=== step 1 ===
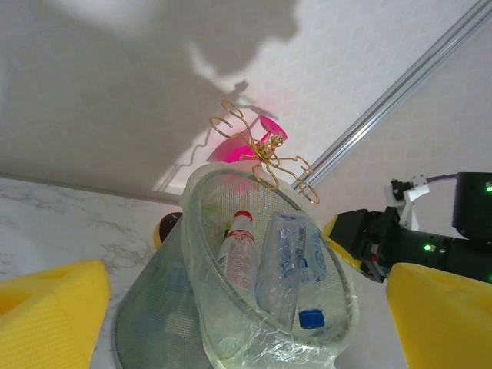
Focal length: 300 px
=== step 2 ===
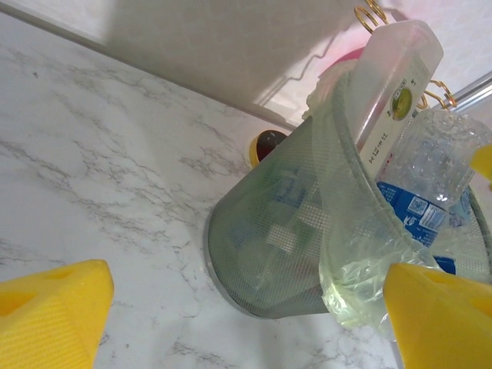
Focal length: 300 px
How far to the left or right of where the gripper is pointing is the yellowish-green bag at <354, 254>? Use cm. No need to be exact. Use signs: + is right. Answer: 8
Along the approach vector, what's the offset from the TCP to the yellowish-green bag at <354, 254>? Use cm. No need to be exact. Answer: 11
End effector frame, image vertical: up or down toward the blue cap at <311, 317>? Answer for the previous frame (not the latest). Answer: down
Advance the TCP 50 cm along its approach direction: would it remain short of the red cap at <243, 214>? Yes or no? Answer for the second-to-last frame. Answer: no
